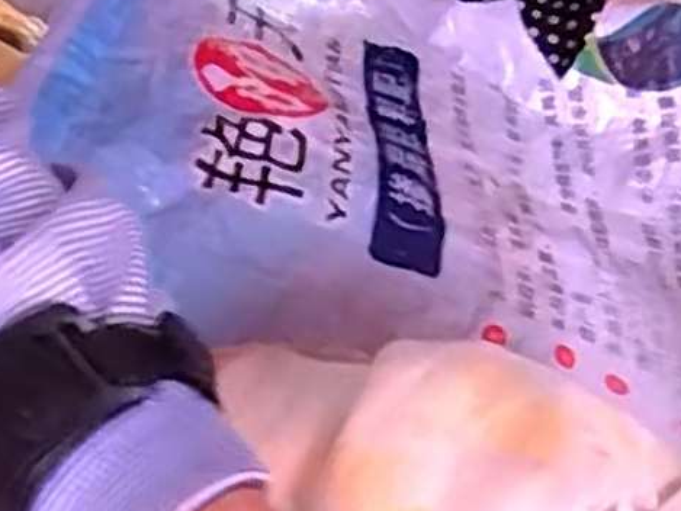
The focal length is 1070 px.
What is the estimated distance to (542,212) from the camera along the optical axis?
764mm

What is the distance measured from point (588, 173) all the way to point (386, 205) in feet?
0.80

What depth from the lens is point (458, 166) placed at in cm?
73.6

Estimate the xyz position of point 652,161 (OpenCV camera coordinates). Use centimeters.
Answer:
(24.6, -7.4, 82.3)

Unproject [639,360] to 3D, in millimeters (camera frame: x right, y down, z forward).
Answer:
(192, 67, 680)

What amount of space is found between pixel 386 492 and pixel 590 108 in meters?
0.54

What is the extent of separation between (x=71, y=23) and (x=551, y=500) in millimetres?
416

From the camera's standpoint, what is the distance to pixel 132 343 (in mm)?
252

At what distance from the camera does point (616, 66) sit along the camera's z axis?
826 mm

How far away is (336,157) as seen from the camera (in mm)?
653

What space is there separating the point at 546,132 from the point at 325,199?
0.29m

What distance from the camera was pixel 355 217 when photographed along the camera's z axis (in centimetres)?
63.3

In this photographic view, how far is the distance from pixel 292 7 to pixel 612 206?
29.2 centimetres

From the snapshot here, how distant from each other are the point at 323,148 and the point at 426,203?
0.238 feet

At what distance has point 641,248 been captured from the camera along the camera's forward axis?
788mm

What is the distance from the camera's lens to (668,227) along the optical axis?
80.5 cm

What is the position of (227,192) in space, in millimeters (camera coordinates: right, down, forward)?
(-64, -37, 609)

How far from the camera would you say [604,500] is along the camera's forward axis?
372 millimetres
